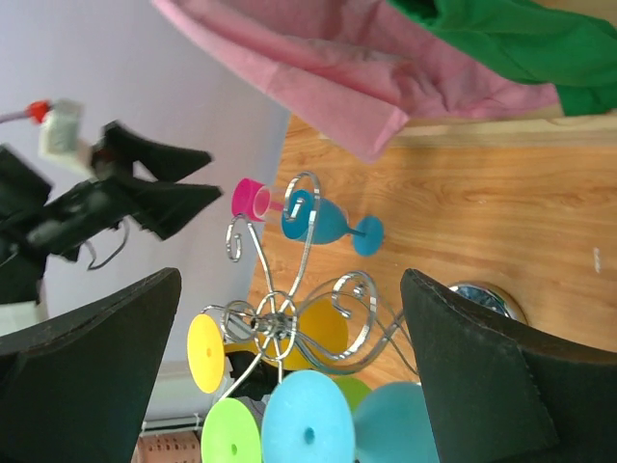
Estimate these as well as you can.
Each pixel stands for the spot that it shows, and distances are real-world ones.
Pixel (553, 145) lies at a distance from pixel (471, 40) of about 0.220 metres.
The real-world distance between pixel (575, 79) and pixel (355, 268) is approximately 0.436 metres.
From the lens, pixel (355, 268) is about 0.700 metres away.
